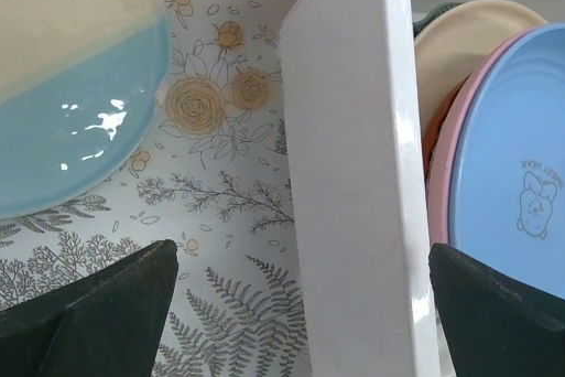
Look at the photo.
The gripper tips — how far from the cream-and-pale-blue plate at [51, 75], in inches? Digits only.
7.9
